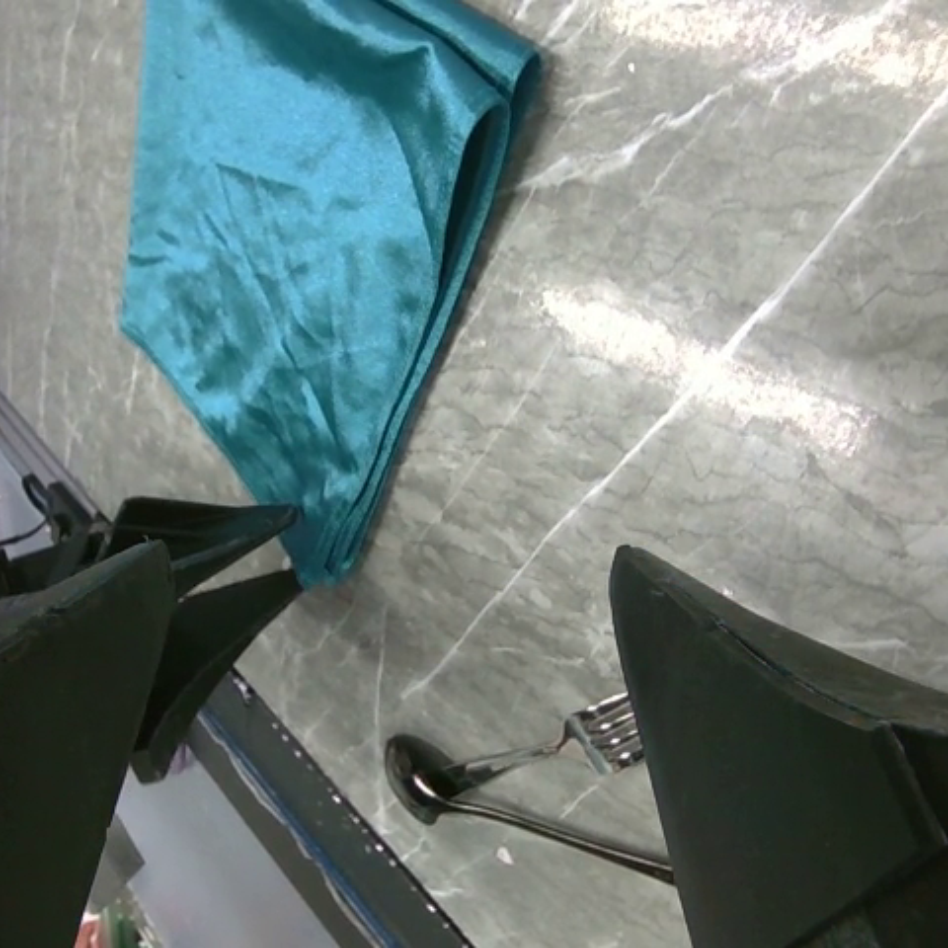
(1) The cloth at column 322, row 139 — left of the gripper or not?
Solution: Yes.
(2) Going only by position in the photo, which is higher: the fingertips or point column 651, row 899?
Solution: The fingertips.
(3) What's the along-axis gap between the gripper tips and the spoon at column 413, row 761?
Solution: 2 in.
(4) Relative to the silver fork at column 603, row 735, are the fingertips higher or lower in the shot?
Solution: Higher.
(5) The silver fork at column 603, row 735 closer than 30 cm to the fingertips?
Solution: Yes.
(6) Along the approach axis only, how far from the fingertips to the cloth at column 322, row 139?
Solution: 9 in.
